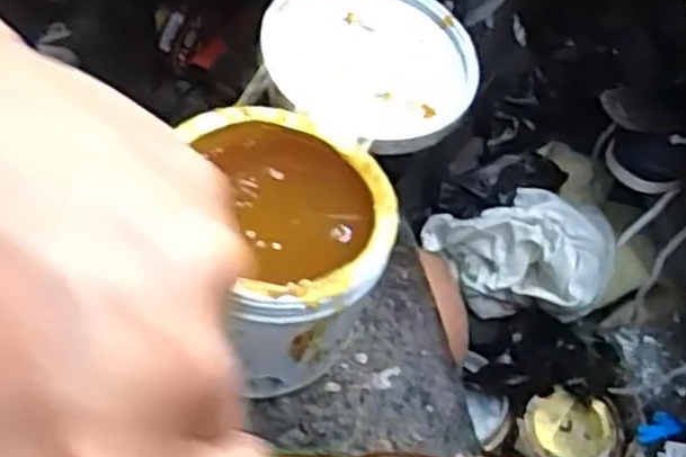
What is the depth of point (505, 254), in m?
0.782
